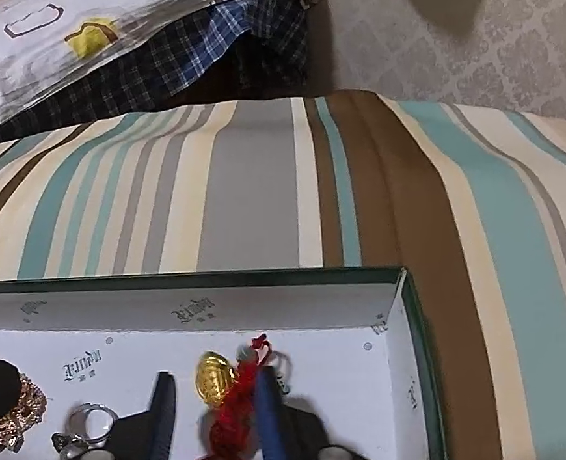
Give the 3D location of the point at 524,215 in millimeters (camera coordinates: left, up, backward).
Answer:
(-132, 13, -188)

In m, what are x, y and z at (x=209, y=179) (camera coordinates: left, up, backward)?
(0.038, 0.027, -0.206)

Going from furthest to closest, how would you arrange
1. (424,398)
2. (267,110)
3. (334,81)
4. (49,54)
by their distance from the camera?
(334,81) > (49,54) > (267,110) > (424,398)

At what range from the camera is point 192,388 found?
13.7 cm

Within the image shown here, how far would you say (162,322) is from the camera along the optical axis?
14.9 centimetres

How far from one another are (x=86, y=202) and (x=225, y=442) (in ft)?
0.499

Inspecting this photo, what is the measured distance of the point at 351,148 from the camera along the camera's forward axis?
0.222 metres

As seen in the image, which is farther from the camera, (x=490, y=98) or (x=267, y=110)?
(x=490, y=98)

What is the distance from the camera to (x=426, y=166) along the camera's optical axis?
0.211 m

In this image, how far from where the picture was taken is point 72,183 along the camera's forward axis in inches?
8.38

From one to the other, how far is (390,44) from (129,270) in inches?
28.65

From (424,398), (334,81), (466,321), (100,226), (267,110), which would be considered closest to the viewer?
(424,398)

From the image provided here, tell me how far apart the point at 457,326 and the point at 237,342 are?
8.9 centimetres

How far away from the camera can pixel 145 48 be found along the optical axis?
0.596 meters

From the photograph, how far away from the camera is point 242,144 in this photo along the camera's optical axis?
227 mm

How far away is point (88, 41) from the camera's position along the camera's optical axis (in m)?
0.519

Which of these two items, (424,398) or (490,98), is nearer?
(424,398)

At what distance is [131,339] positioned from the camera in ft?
0.495

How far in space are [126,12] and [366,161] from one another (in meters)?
0.544

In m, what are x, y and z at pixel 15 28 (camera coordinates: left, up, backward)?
(0.453, 0.389, -0.535)

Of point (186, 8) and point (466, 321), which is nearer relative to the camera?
point (466, 321)

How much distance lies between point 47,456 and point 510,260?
0.219 metres

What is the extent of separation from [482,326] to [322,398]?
0.074 meters
